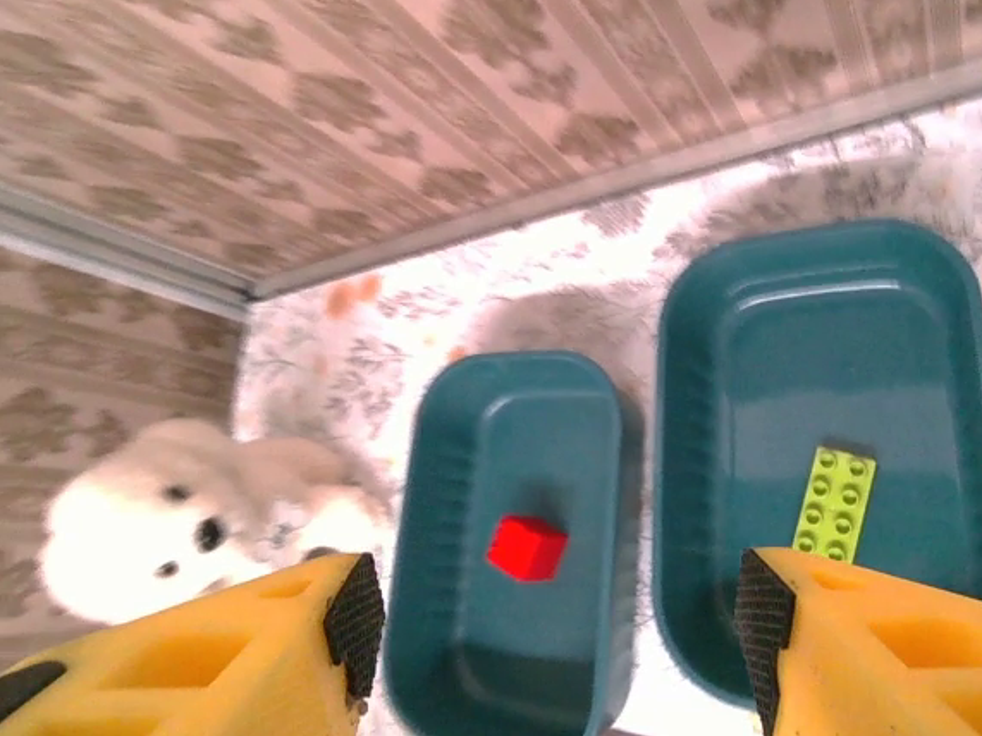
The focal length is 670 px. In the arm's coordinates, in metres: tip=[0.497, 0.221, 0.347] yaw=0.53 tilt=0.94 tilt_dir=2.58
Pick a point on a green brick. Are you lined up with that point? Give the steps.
Green brick: pixel (840, 485)
Spot straight below the gripper: (883, 575)
Gap right in the picture ≈ -0.014 m
Gap up in the picture ≈ 0.048 m
Picture right, in the arm's axes = (cos(yaw), sin(yaw)) = (cos(0.53), sin(0.53)) = (0.863, 0.506)
Picture up, in the arm's axes = (-sin(yaw), cos(yaw)) = (-0.506, 0.863)
Move = gap right × picture right + gap up × picture up = -0.014 × (0.863, 0.506) + 0.048 × (-0.506, 0.863) = (-0.036, 0.034) m
New position = tip + move = (0.497, 0.221) + (-0.036, 0.034) = (0.461, 0.255) m
Length of the move = √((-0.036)² + 0.034²) = 0.050 m
Lined up (within 0.02 m)? 0.050 ≥ 0.02, so no
